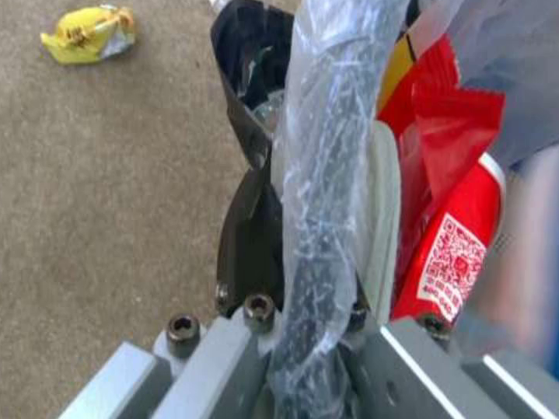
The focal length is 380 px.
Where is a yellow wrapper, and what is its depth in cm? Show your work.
Pixel: (90, 33)
Edge pixels: (42, 44), (135, 26)
Size in pixels = √((135 − 42)² + (44 − 26)²) = 95 px
Physical size ≈ 9.9 cm
Depth = focal length × physical size / size in pixels = 380 × 9.9 / 95 = 39.6 cm
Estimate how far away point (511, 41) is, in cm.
17.3
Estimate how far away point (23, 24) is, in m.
0.433
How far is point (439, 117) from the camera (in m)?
0.148
